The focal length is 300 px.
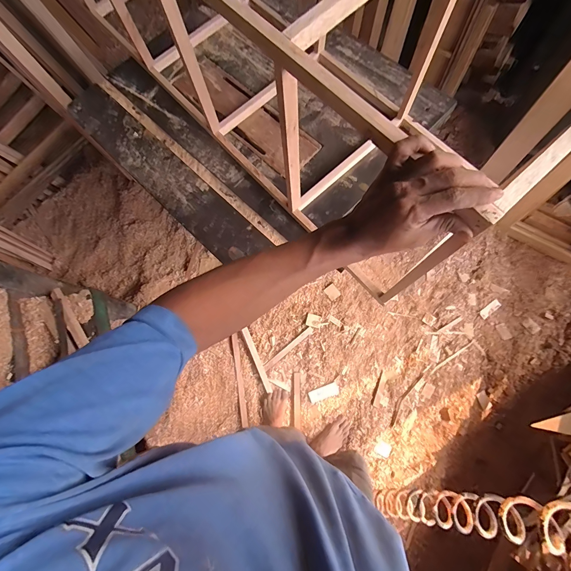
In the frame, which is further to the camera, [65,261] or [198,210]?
[65,261]

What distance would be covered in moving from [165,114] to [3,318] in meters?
0.652

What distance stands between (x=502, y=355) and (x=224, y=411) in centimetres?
120.1

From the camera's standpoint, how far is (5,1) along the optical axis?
116.7 centimetres

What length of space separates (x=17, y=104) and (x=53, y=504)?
6.327ft

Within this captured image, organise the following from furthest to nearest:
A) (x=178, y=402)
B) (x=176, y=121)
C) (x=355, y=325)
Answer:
1. (x=355, y=325)
2. (x=178, y=402)
3. (x=176, y=121)

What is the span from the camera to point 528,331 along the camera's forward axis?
1.383m

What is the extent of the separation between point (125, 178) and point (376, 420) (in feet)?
5.481

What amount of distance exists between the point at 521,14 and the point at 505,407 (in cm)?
168.6

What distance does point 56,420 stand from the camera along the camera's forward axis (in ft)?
0.647

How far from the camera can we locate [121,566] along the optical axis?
17.7 cm

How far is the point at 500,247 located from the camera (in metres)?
1.502

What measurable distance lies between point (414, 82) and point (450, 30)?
92.0 cm

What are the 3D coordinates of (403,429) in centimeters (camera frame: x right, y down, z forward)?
(48.0, 58.7, 123.6)

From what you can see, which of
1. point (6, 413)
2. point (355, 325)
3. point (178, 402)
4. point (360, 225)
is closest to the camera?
point (6, 413)

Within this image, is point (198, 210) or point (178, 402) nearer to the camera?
point (198, 210)

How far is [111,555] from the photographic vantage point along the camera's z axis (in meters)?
0.179

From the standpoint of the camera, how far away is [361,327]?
53.07 inches

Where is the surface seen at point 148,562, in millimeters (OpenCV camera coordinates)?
(-85, 171, 188)

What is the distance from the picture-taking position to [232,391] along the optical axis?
1.275 m

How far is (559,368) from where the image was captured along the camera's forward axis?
4.183 feet

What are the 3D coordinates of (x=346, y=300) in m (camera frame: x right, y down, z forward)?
(0.277, 0.068, 1.379)

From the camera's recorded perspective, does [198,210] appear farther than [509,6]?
No
